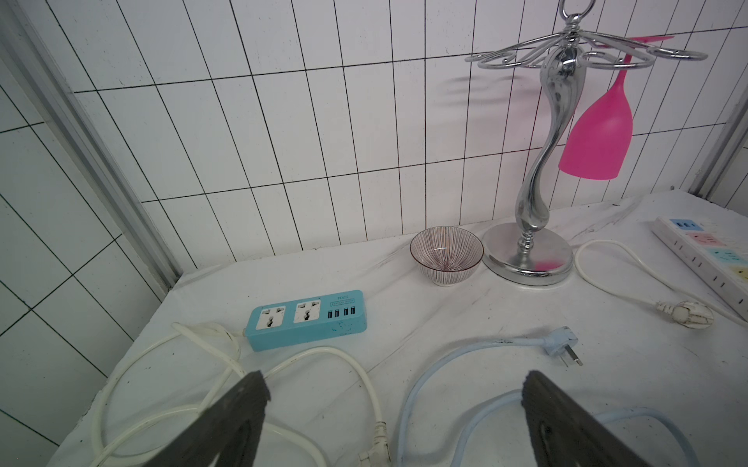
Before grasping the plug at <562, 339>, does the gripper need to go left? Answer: No
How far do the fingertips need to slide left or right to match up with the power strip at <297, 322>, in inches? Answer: Left: 4.6 in
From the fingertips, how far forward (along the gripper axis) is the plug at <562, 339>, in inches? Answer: 6.7 in
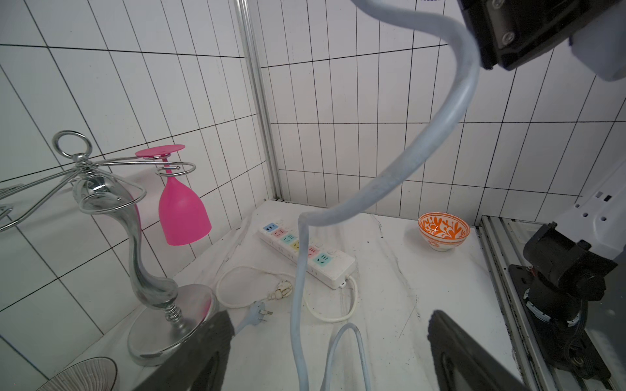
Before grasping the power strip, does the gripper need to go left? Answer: No
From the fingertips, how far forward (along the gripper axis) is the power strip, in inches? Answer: 11.9 in
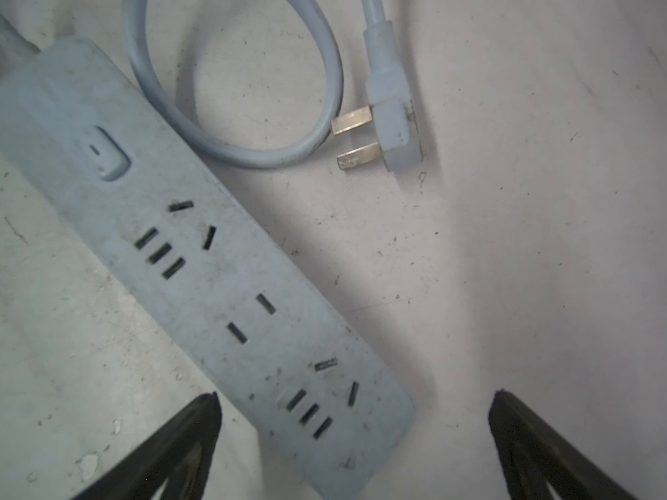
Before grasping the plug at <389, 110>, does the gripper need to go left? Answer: No
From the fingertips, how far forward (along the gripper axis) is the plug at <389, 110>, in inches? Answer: 2.0 in
